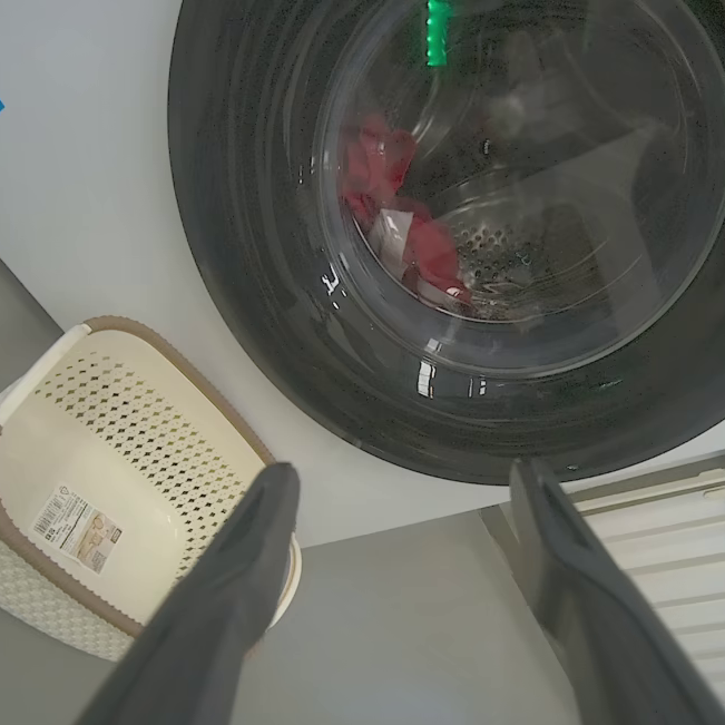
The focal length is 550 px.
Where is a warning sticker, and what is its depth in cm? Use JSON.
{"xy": [77, 530], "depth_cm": 49.4}
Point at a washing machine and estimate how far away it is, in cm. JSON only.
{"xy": [603, 235], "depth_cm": 45.4}
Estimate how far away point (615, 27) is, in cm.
36.9
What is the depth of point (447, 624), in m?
1.107
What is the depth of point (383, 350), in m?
0.451
